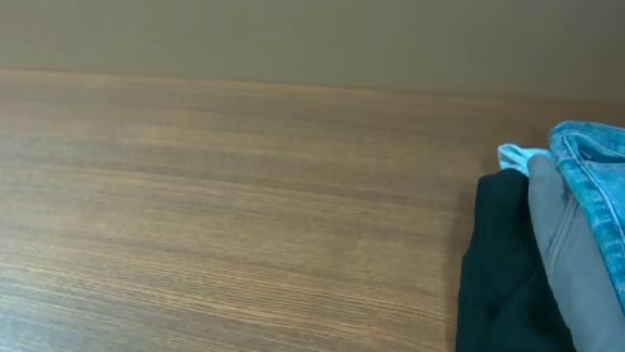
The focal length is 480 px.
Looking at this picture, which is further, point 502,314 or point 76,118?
point 76,118

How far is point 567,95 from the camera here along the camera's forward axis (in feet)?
1.91

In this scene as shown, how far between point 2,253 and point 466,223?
1.199ft

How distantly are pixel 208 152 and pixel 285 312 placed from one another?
0.715 ft

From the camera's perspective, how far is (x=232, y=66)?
0.62 metres

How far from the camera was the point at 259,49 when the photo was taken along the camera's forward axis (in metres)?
0.60

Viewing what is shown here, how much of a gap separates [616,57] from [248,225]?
0.43m

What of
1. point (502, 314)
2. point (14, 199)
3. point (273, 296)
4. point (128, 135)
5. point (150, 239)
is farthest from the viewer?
point (128, 135)

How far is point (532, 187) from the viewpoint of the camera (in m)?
0.38

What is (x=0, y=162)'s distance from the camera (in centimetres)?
45.1

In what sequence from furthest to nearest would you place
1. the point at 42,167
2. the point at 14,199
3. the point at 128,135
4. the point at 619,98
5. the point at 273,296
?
the point at 619,98, the point at 128,135, the point at 42,167, the point at 14,199, the point at 273,296

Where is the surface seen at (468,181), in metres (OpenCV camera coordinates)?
(0.134, 0.006, 0.445)

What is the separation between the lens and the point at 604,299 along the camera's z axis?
0.28 meters

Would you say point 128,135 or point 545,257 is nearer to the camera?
point 545,257

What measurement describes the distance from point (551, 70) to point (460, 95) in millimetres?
93

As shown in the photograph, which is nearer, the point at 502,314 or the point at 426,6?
the point at 502,314

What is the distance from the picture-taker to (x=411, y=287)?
0.34 metres

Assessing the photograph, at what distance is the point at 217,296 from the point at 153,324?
0.153 ft

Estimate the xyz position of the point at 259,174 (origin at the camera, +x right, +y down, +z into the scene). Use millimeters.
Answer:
(-50, -1, 445)

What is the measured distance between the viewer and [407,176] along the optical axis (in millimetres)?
449

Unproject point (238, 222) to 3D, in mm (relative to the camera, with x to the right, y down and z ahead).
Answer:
(-61, 38, 387)

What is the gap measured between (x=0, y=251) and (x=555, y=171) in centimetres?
43.0

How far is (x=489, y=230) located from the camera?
1.168 ft
